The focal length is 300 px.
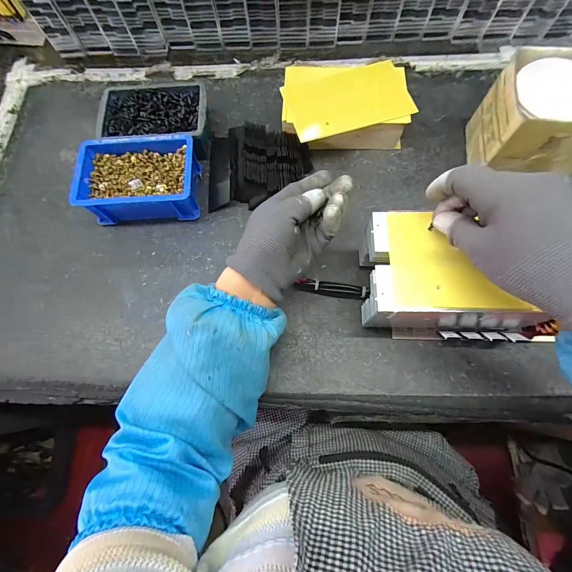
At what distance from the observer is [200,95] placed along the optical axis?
416 mm

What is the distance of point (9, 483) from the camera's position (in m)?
0.74

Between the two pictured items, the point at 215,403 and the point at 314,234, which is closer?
the point at 215,403

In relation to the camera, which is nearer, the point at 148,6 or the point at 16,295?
the point at 16,295

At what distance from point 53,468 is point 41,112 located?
77.9cm

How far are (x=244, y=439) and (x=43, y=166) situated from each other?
1.650ft

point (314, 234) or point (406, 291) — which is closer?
point (406, 291)

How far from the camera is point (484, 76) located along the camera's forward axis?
47.8 centimetres

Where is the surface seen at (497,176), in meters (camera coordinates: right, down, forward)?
(0.151, -0.078, 0.216)

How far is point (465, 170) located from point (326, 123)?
222mm

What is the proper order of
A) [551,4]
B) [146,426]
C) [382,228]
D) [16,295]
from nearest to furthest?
1. [146,426]
2. [382,228]
3. [16,295]
4. [551,4]

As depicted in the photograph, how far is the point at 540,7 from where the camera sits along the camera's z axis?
468 mm

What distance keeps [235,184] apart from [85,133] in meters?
0.27

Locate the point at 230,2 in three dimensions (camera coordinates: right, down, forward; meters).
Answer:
(-0.085, -0.433, 0.460)

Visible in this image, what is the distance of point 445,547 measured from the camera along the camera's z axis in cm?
21.2

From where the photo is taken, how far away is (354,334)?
35.7 cm

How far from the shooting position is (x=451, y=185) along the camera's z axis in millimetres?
240

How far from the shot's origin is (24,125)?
18.80 inches

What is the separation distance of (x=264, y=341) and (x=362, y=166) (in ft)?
1.01

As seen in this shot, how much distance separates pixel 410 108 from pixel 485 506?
53.9 cm

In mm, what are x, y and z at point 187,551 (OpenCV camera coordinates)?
(-69, 187, 212)

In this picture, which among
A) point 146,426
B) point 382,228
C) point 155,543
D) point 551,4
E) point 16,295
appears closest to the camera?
point 155,543

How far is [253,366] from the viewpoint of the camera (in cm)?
27.0
